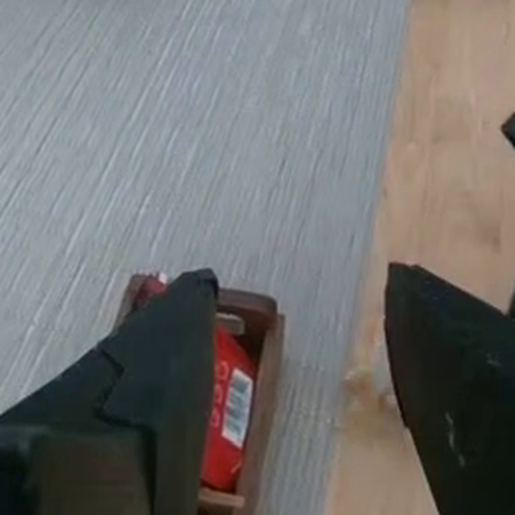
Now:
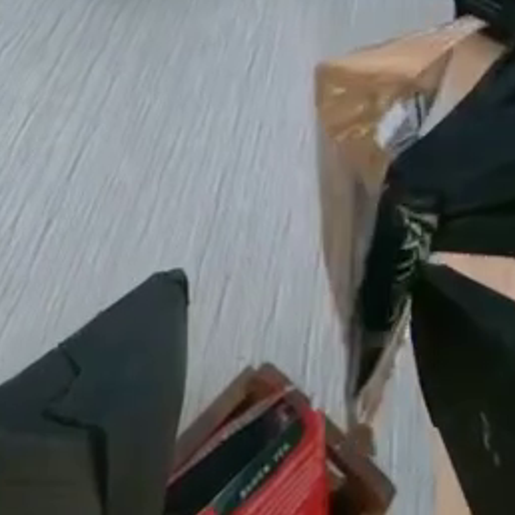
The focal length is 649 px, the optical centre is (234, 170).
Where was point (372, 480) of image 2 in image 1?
hidden
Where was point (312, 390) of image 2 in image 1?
hidden
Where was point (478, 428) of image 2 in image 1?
on the gripper
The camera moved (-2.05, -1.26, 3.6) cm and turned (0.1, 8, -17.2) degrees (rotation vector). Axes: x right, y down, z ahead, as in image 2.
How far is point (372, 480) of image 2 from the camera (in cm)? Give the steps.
In image 1: hidden, so can't triangulate
Estimated depth ≈ 23.5 cm
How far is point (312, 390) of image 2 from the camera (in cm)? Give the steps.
In image 1: hidden, so can't triangulate
Estimated depth ≈ 31.7 cm
